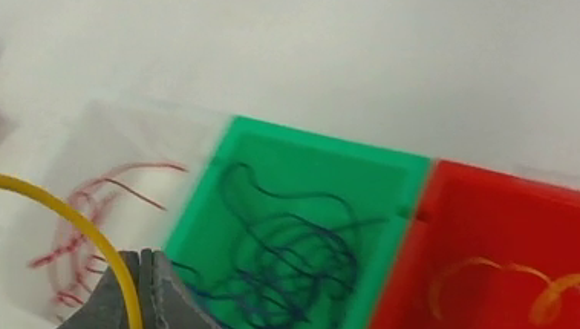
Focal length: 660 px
the spot at <263, 303> further than 1000 mm from cam
Yes or no? -> no
Give me the depth of the spot at <89, 13>. A rough figure will do. -> 621 mm
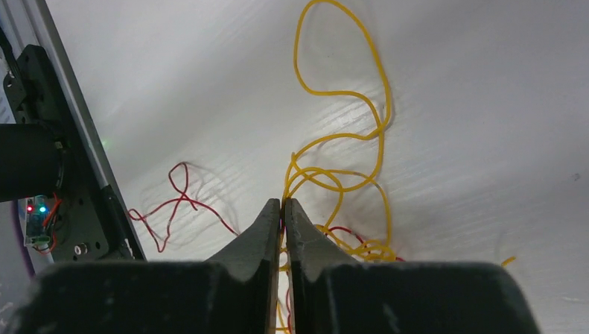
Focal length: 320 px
the spot at <101, 148> further than 400 mm from cam
Yes or no? -> no
Give me the depth of the spot at <529, 33>. A rough figure will do. -> 132 mm
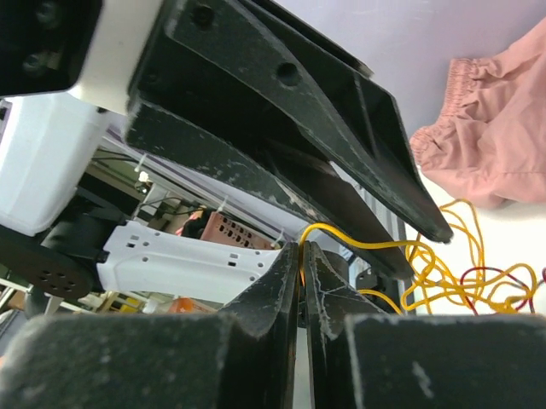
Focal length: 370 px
the spot at <25, 112> further than 100 mm from cam
Yes or no? -> yes
Give me the depth of the spot at <0, 183>. A rough figure will do. -> 319 mm
